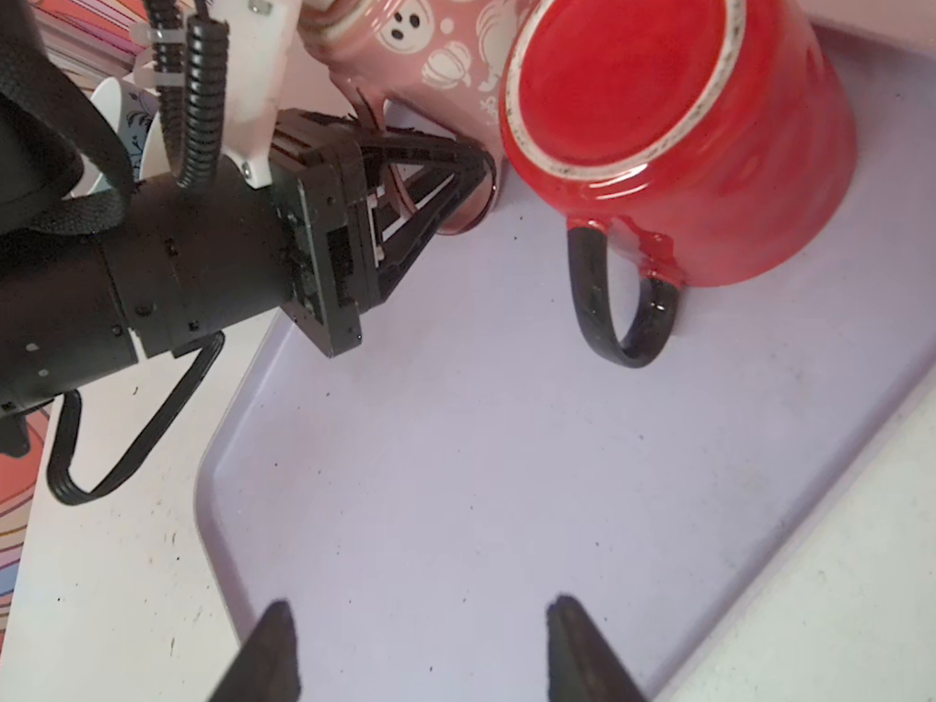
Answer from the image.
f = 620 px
> Reading the camera's view from left to right, is the gripper reached after the red mug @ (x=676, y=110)?
no
> If the camera image were mistakenly flipped horizontally, would the red mug appear to the left or right of the gripper?
left
